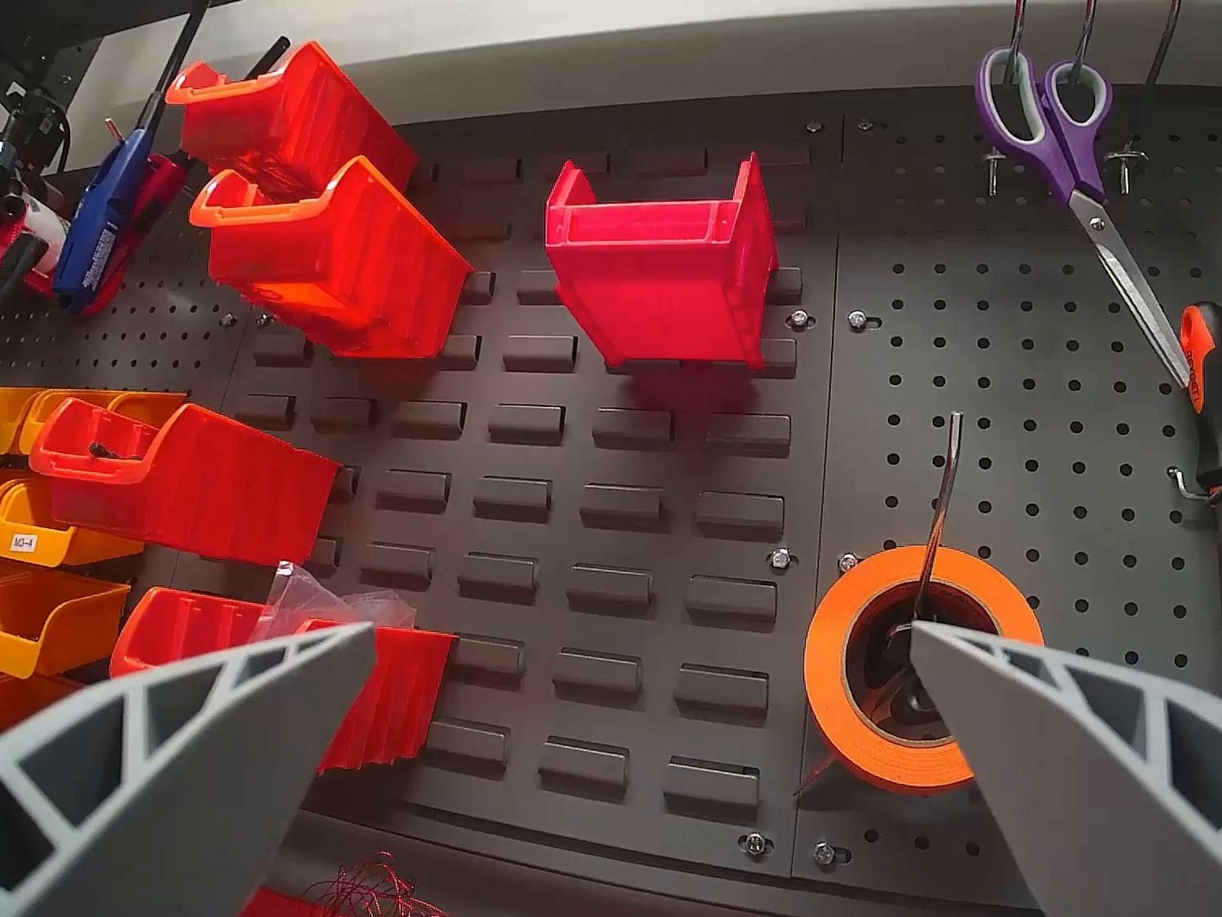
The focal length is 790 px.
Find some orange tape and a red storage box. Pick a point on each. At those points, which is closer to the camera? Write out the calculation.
Orange tape: at (908, 768), depth ≈ 34.6 cm
Red storage box: at (213, 487), depth ≈ 43.3 cm
Comparison: 34.6 < 43.3
Closer to the camera: orange tape
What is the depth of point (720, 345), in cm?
46.0
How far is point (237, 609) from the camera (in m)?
0.419
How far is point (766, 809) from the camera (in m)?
0.408
